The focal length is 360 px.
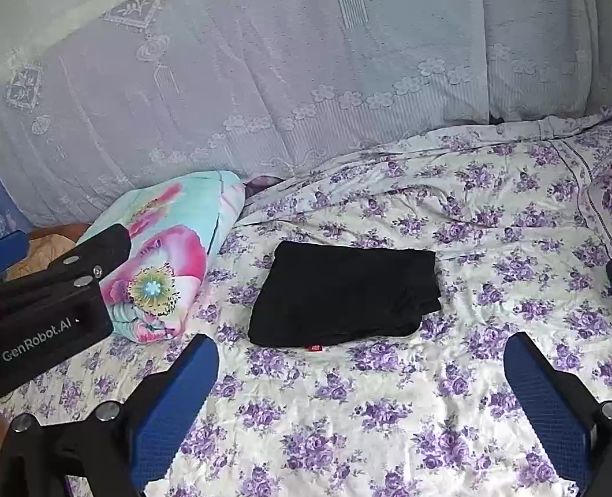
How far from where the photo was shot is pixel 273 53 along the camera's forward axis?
2.182ft

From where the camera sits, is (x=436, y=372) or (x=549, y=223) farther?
(x=549, y=223)

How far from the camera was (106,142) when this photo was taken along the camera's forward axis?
2.711ft

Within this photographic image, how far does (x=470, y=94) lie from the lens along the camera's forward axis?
23.46 inches

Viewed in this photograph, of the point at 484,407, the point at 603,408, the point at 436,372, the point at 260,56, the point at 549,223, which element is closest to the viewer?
the point at 603,408

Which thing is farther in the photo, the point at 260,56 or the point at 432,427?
the point at 260,56

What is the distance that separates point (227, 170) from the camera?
33.52 inches

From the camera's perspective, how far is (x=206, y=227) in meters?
0.714

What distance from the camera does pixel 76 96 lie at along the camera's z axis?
741 mm

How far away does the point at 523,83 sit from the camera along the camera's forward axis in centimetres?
55.8

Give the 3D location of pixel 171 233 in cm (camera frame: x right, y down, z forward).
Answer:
(-26.8, -2.8, 67.1)

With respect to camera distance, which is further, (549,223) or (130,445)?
(549,223)

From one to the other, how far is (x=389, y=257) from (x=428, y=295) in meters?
0.107

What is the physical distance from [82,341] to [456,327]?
477 millimetres

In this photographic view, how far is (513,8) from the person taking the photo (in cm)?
47.5

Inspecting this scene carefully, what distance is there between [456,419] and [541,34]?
0.700 m

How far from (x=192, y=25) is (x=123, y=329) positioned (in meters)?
0.638

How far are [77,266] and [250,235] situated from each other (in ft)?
2.208

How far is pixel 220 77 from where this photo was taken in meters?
0.711

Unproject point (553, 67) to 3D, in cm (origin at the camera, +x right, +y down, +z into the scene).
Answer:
(48.7, -37.2, 52.2)

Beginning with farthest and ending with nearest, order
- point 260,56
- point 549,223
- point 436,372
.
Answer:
point 260,56 → point 549,223 → point 436,372

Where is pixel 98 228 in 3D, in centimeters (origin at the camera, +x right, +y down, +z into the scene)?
(-54.5, -4.7, 81.4)

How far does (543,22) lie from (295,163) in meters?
0.636
